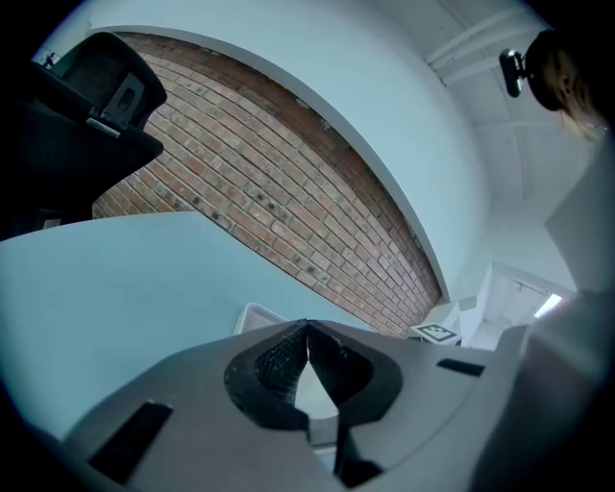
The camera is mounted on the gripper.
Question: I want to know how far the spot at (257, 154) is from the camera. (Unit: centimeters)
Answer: About 56 cm

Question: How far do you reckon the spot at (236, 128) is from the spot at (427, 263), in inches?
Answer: About 63 in

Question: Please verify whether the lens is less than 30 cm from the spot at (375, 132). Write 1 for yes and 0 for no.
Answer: 0

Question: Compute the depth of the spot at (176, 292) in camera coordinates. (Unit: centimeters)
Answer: About 18 cm

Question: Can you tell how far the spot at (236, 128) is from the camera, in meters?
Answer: About 0.50 m

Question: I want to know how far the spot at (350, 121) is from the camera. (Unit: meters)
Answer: About 0.49 m

